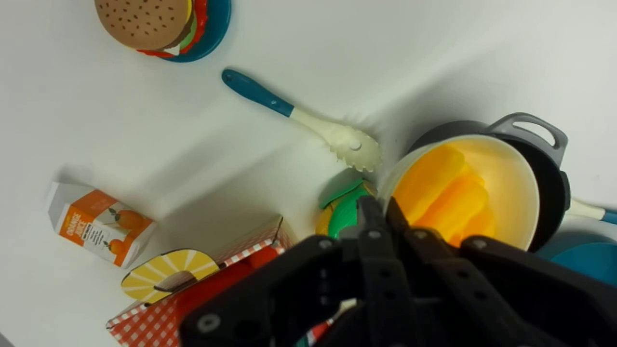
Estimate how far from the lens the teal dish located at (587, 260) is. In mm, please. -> It's about 377 mm away.
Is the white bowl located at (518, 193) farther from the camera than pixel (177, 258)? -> no
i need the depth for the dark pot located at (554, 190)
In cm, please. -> It's about 27.8 cm away.
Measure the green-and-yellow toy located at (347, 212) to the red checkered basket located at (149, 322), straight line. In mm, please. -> ~228 mm
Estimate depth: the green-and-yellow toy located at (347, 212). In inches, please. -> Approximately 13.2 in.
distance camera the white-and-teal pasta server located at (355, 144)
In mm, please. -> 340 mm.
